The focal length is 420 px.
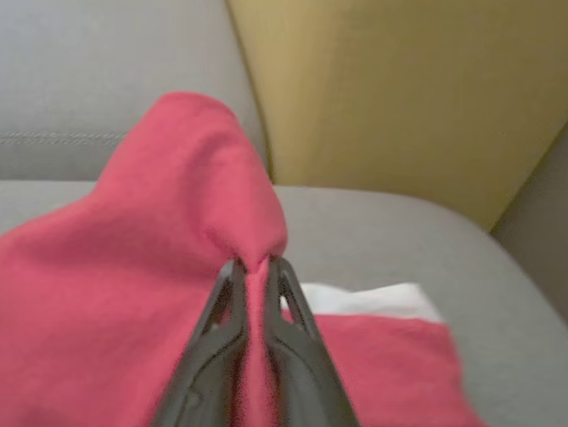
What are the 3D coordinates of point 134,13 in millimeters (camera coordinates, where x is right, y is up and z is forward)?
(-233, 311, 652)

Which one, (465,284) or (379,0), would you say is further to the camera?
(379,0)

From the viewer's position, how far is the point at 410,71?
0.394 m

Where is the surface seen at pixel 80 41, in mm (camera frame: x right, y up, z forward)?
(-265, 223, 536)

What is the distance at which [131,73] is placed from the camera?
1.644 feet

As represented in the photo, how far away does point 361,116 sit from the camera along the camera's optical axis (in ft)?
1.394

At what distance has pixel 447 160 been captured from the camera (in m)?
0.469

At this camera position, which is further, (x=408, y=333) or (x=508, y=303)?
(x=508, y=303)

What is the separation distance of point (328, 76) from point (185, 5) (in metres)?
0.450

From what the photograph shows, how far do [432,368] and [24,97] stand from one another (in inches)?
18.29

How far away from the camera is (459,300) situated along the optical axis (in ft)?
0.944

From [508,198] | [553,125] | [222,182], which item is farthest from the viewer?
[508,198]

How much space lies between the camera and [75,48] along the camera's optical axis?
1.703 feet

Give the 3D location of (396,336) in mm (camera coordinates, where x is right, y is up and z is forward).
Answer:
(54, -60, 206)

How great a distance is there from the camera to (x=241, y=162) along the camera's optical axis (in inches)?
5.08

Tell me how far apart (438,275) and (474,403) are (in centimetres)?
10.3

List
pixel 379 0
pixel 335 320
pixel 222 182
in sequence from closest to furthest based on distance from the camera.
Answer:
pixel 222 182
pixel 335 320
pixel 379 0

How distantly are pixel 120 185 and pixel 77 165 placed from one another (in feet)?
1.178

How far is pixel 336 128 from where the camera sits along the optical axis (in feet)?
1.440

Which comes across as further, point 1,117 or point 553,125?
point 553,125

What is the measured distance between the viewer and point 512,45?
0.393 metres

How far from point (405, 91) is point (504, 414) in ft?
0.944

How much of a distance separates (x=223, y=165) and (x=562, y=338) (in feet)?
0.864
